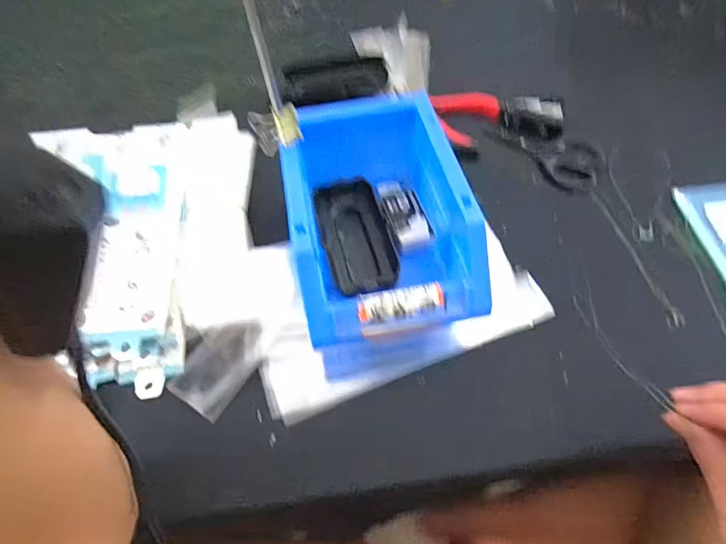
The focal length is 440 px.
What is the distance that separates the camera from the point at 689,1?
1.802 feet

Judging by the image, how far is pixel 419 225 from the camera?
364 mm

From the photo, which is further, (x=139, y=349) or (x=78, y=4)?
(x=78, y=4)

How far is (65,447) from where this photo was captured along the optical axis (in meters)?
0.19

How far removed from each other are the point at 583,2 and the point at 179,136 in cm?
53.7

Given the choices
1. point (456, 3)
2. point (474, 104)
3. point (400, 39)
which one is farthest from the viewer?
point (456, 3)

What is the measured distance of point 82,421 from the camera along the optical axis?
0.649 ft

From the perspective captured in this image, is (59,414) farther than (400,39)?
No

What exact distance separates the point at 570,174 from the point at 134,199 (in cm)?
38.5

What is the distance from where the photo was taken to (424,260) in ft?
1.16

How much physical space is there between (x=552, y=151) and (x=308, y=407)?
0.33m

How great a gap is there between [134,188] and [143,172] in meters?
0.02

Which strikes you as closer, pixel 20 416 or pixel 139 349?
pixel 20 416

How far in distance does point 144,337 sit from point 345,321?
0.487 feet

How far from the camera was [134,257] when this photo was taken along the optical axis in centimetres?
33.7

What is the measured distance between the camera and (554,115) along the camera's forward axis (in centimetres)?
43.8

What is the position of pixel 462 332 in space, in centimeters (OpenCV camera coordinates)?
(7.6, 4.6, 33.9)

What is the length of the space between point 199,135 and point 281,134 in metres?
0.14

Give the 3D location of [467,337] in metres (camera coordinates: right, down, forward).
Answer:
(0.080, 0.050, 0.337)

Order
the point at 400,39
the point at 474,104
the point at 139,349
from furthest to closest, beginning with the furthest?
the point at 400,39 > the point at 474,104 > the point at 139,349

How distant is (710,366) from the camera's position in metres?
0.33

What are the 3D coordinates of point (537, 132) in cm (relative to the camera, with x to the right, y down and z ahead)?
(17.3, -13.9, 44.0)

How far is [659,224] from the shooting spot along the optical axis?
0.39 meters
